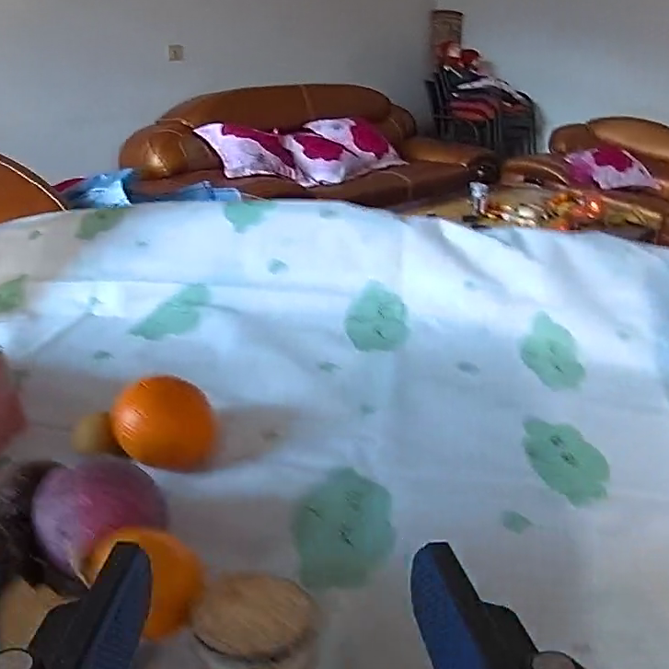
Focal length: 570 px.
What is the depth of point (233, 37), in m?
2.69
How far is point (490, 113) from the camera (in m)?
3.30
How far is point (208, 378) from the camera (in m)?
0.33
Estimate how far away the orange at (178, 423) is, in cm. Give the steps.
Actual span ≈ 5.0 cm
Opposite edges: (110, 411), (216, 431)
Apparent span = sqrt((216 - 110)^2 + (431 - 411)^2) = 108 px
Distance from the camera = focal length * actual span / apparent span = 570 * 5.0 / 108 = 26.4 cm
